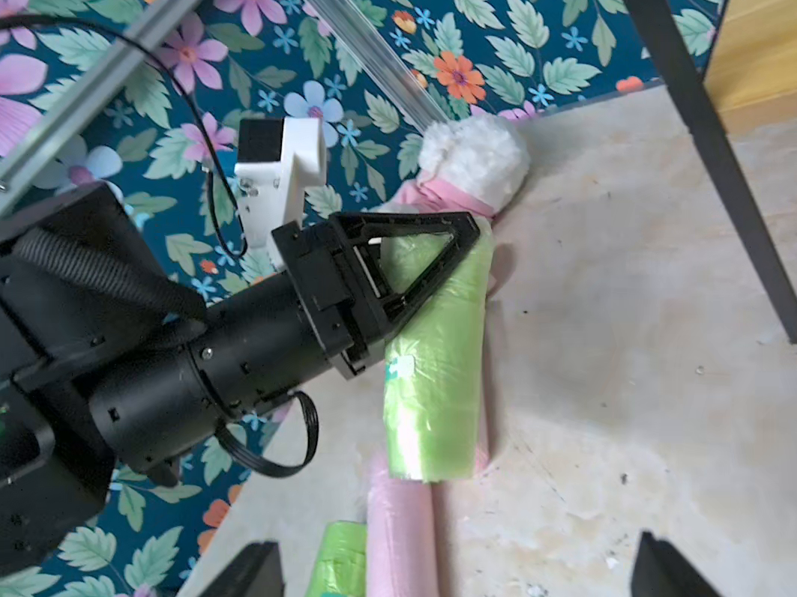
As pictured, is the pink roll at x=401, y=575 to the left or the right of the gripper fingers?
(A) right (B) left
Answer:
B
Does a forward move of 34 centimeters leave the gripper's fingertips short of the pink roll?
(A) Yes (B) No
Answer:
B
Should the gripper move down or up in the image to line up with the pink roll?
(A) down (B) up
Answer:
A
